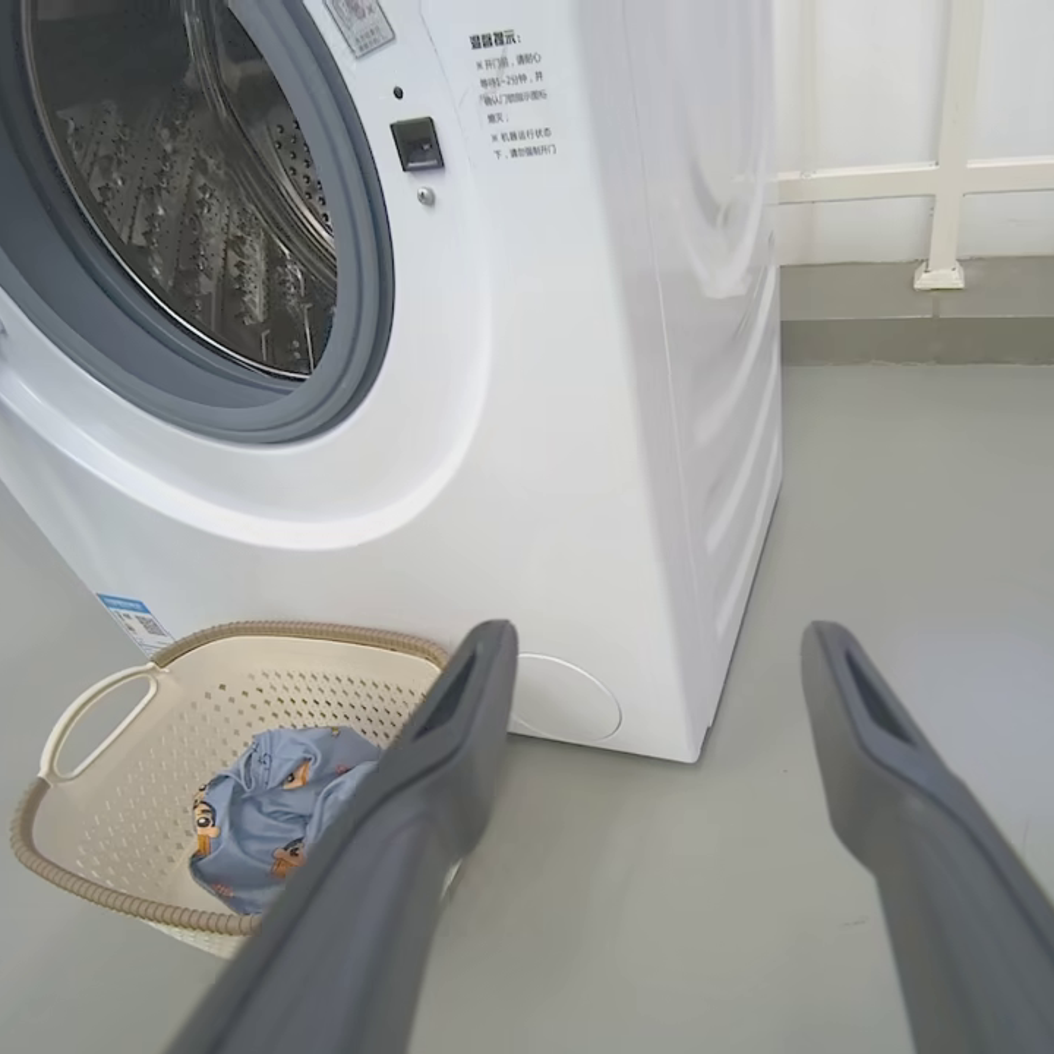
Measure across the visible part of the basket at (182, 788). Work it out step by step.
True span: about 23.1 cm
Edge pixels: (98, 904), (302, 624)
Span in pixels = sqrt((302 - 98)^2 + (904 - 624)^2) = 346 px
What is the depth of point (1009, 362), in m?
1.01
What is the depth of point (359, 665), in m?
0.58
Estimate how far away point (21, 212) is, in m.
0.45
